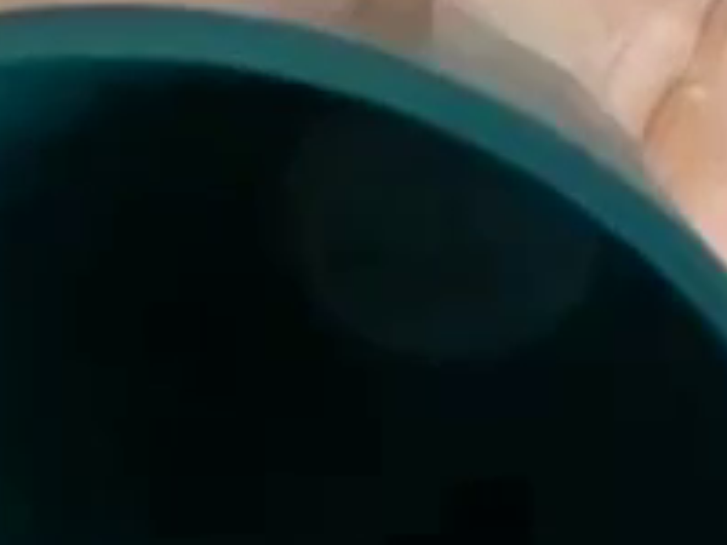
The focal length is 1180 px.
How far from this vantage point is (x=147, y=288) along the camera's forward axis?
0.552 ft

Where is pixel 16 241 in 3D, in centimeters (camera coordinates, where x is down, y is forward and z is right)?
(-0.3, 13.0, -3.4)

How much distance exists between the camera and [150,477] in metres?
0.155

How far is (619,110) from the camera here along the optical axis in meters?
0.183

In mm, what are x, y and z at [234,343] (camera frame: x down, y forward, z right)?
(11, 183, -18)

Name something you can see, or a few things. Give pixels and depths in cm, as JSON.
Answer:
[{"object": "dark green cup", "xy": [147, 463], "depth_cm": 15.6}]

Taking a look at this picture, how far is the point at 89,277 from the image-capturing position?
15.3 cm

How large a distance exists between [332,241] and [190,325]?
29 millimetres

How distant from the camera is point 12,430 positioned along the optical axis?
13.5cm

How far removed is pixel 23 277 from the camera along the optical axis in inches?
5.33

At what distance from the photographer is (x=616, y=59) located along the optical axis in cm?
18.1

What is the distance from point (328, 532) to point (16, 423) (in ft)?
0.141

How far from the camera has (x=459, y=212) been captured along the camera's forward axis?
19.1cm
